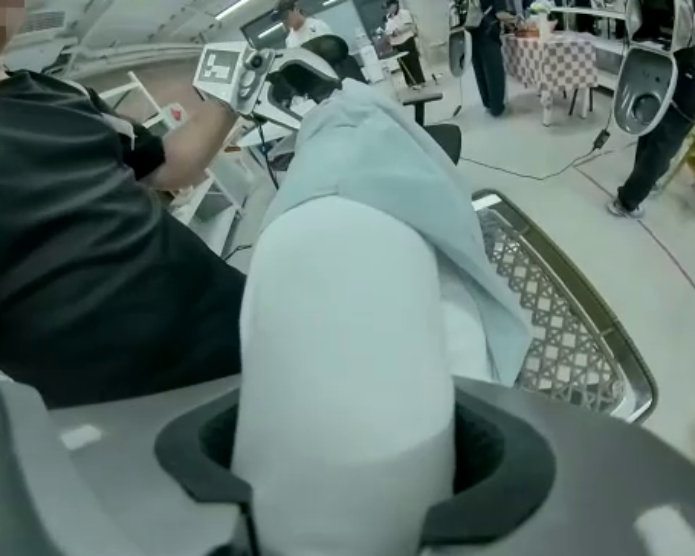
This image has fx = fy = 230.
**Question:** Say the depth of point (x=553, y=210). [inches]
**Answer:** 44 inches

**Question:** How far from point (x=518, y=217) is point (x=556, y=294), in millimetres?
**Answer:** 218 millimetres

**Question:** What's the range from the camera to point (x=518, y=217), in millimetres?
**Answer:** 487 millimetres

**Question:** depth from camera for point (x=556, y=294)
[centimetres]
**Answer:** 37 centimetres

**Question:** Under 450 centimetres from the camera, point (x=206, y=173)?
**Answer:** Yes

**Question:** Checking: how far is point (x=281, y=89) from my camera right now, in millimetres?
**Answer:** 283 millimetres

